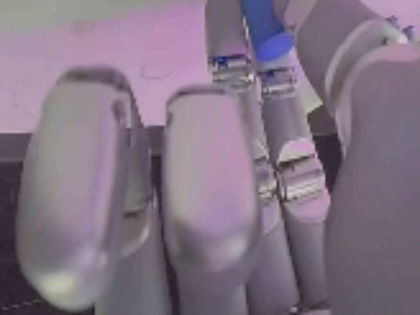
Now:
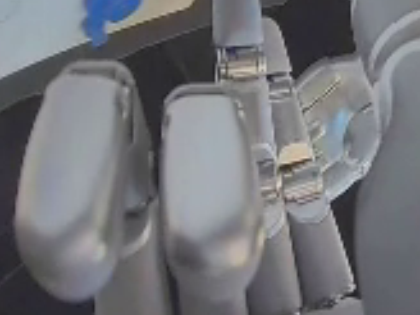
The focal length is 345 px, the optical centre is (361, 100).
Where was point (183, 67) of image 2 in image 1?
hidden
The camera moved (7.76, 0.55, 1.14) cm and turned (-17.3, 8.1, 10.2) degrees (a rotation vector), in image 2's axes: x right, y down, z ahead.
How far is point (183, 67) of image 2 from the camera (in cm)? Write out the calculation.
Same point in image 1: hidden, so can't triangulate
Depth by eye ≈ 97.6 cm
